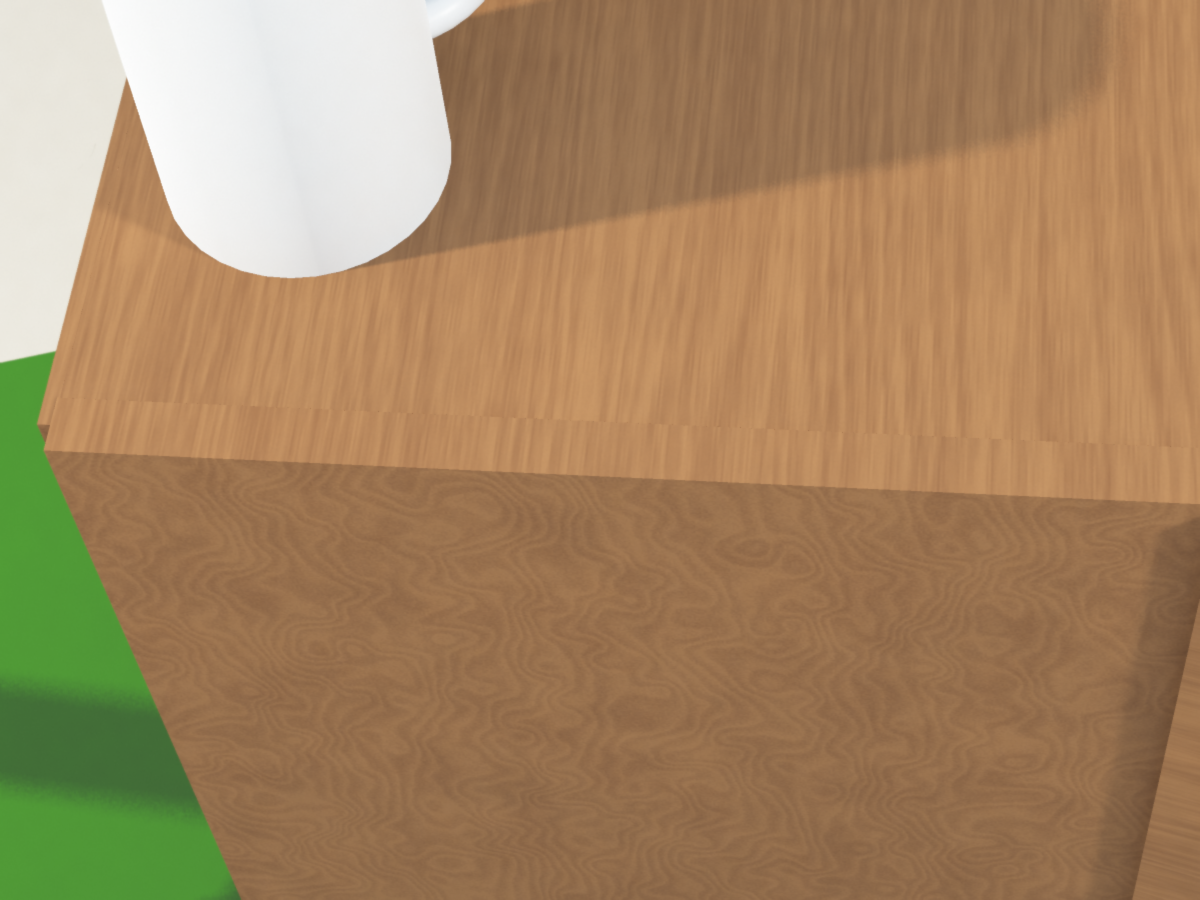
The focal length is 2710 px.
Between the surface at 91,175 and the surface at 763,549, the distance is 200.4 centimetres.
As the crow flies, the surface at 68,275 to the surface at 590,560 is 190.9 centimetres.
Between the surface at 590,560 and the surface at 91,175, the one lying at greater depth is the surface at 91,175.
Relative to the camera, the surface at 763,549 sits at a depth of 66.0 centimetres.
The surface at 566,369 is at a depth of 65.8 centimetres.
Of the two, the surface at 859,725 and the surface at 68,275, the farther is the surface at 68,275.
Measured from the camera, the surface at 917,376 is 64.9 centimetres away.
